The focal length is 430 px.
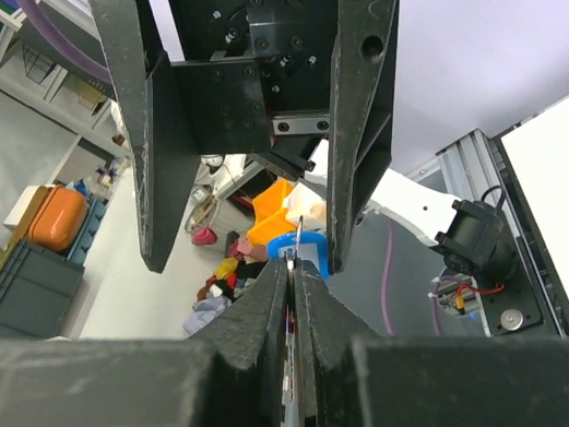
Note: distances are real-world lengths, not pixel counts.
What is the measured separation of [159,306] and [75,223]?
656mm

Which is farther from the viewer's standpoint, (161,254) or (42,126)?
(42,126)

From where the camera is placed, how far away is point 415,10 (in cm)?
63.3

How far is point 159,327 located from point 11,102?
175.9 cm

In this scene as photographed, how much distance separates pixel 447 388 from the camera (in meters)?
0.031

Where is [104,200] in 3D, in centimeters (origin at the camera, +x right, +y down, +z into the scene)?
(-112.9, -8.2, 273.0)

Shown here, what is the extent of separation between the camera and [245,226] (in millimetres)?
2953

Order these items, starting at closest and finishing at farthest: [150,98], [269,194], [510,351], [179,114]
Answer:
[510,351] → [150,98] → [179,114] → [269,194]

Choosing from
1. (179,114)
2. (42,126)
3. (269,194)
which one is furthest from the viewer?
(42,126)

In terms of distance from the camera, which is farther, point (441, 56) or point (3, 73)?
point (3, 73)

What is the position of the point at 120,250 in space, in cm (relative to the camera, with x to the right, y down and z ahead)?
(-95.3, 21.7, 253.7)

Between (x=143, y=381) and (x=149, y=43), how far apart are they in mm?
167

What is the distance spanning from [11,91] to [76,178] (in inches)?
25.31

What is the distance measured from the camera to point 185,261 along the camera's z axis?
280.4 centimetres

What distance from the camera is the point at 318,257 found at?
16.4cm

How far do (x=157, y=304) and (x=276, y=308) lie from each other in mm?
2575

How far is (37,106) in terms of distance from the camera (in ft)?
9.107

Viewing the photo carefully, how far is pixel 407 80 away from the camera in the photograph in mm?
724

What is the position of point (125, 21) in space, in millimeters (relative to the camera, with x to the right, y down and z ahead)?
(-61, -73, 165)

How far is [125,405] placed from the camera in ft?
0.102

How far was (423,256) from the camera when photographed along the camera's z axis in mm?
742

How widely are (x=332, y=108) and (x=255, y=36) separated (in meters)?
0.055

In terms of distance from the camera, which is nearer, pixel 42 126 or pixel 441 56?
pixel 441 56
